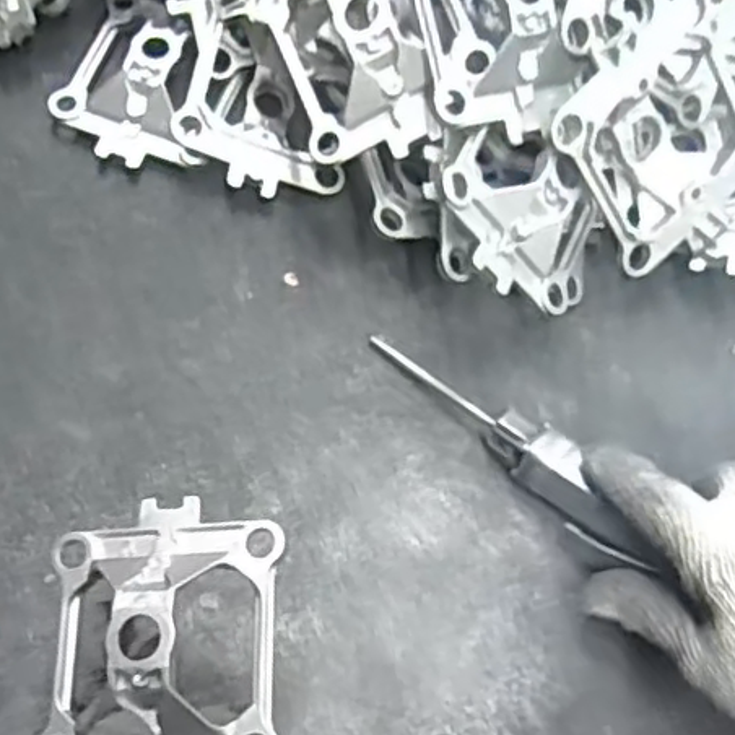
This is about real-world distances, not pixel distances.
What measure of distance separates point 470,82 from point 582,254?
0.390 feet

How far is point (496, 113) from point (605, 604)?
240 millimetres

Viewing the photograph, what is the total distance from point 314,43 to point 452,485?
244 millimetres

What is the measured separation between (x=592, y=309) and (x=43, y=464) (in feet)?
1.012

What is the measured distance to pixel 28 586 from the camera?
1.455ft

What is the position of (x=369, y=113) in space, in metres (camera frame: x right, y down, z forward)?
(-0.001, -0.121, 0.486)

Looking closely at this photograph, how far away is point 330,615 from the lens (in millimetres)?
445

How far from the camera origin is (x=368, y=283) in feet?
1.746

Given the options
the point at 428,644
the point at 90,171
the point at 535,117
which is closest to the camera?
the point at 428,644

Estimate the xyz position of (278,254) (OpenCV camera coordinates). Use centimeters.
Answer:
(-5.1, -5.9, 53.4)

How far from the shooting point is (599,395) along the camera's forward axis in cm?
50.9

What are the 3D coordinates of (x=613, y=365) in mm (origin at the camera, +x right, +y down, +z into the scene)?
(132, 2, 520)

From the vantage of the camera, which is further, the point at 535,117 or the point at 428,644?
the point at 535,117

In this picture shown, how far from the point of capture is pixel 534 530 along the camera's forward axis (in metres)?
0.472

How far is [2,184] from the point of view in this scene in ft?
1.748

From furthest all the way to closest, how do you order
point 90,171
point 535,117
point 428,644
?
1. point 90,171
2. point 535,117
3. point 428,644

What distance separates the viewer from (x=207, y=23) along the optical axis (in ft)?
1.821

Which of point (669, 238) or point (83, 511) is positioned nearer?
point (83, 511)

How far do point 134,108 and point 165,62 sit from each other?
30mm

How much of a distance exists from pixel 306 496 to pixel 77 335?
0.504 ft

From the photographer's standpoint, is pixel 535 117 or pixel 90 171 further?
pixel 90 171

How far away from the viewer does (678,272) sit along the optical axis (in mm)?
545

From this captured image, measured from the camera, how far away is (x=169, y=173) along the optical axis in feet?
1.798
